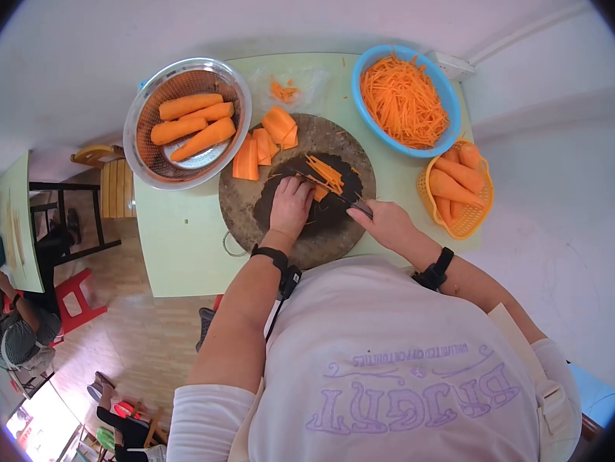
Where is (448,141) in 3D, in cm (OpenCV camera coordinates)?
(33.2, -20.6, 45.2)

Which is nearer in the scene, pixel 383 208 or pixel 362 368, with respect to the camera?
pixel 362 368

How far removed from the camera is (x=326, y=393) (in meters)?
0.149

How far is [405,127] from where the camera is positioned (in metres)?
0.443

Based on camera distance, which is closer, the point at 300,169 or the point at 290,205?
the point at 290,205

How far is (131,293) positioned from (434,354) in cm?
161.9

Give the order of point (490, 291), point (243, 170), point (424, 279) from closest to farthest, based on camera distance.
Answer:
point (490, 291) → point (424, 279) → point (243, 170)

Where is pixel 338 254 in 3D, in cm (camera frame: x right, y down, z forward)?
(7.0, 5.3, 52.1)

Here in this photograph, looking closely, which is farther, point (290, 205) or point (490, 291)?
point (290, 205)

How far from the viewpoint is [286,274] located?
433 mm

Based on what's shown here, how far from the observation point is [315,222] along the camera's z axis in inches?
19.91

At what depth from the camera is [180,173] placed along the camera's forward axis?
1.548 feet

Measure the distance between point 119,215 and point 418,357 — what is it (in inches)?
48.25

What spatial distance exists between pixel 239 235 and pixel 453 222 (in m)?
0.553

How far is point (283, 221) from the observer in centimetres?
44.5

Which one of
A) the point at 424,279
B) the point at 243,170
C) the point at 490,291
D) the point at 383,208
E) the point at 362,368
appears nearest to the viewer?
the point at 362,368

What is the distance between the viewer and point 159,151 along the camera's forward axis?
468 millimetres

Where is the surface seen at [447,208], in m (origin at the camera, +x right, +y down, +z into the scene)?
(0.371, -0.056, 0.543)

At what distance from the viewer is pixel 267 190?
48.9cm

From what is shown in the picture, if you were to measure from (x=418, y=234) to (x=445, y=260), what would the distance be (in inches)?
2.54

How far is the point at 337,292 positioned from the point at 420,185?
1.211 ft

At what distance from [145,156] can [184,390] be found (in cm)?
47.4

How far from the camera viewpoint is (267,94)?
1.479ft
